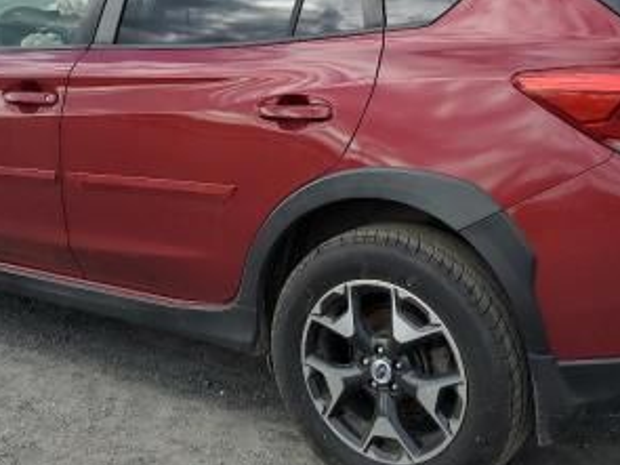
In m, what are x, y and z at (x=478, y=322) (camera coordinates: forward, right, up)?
(3.01, 0.45, -0.24)

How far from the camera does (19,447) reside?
3649 millimetres

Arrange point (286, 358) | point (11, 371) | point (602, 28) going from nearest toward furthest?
1. point (602, 28)
2. point (286, 358)
3. point (11, 371)

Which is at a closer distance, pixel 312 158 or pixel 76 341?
pixel 312 158

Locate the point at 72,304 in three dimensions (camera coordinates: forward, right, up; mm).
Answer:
(3955, -850, -255)

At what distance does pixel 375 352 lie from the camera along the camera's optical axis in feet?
10.6

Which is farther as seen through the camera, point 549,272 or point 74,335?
point 74,335

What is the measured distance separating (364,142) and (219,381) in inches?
56.7

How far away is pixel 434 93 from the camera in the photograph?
3.02 meters

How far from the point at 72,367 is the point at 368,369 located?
150 centimetres

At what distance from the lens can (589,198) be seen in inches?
111

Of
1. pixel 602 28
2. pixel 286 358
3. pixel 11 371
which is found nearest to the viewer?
pixel 602 28

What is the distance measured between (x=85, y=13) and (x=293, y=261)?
1.16 metres

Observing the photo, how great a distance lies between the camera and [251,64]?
3341 millimetres

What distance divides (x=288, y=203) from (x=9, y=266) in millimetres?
1378

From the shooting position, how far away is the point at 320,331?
3.35m

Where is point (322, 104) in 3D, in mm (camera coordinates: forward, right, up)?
(3184, 36, 370)

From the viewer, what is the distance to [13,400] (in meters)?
3.99

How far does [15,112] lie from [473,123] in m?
1.74

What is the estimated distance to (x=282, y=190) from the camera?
10.8 feet

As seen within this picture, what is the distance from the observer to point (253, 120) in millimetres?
3301

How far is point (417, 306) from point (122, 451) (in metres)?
1.16
